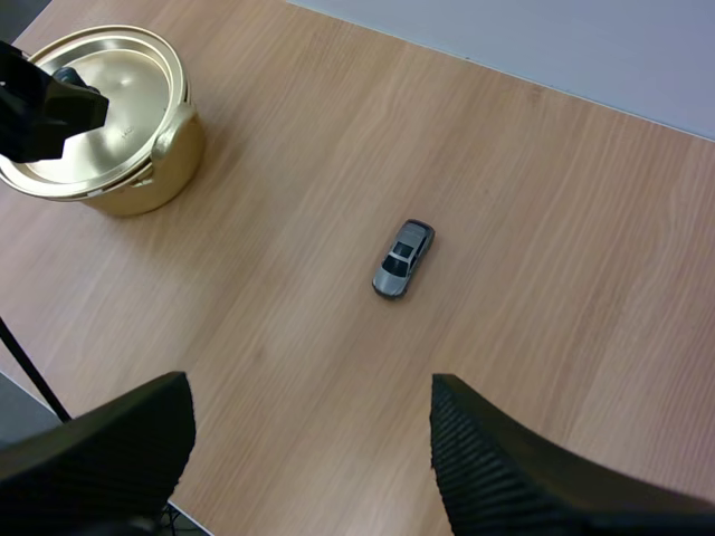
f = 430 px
> How far does the camera sit from the point at (326, 382)? Report lengths in cm.
That's 32.6 centimeters.
> What's the z-distance of the point at (178, 73) from the camera? Report lengths in cm.
It's about 34.9 centimeters away.
> From the viewpoint of this shot, is the point at (585, 393) under 50 centimeters away?
Yes.
> Distance between the point at (178, 73) and the point at (326, 382) please
Report lengths in cm.
27.5 centimeters
> Given the point at (506, 18) and the point at (355, 366), return the one farther from the camera.
Probably the point at (506, 18).
